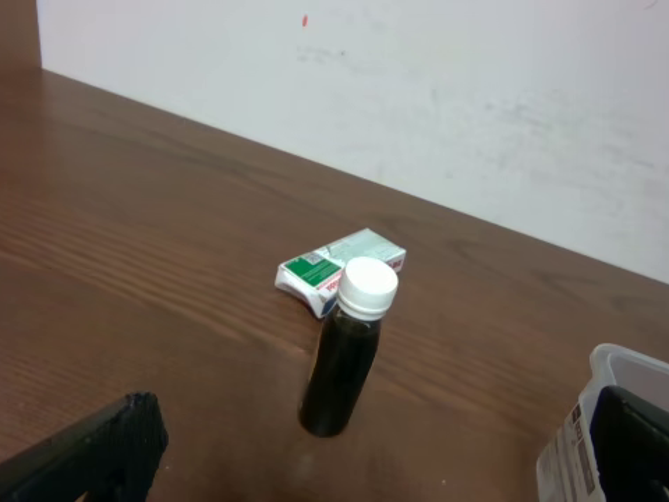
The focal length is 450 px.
The gripper backs away from the green-and-white carton at pixel (x=310, y=274) by moving to the right.
toward the green-and-white carton at pixel (x=310, y=274), the camera-relative depth direction for the dark bottle: farther
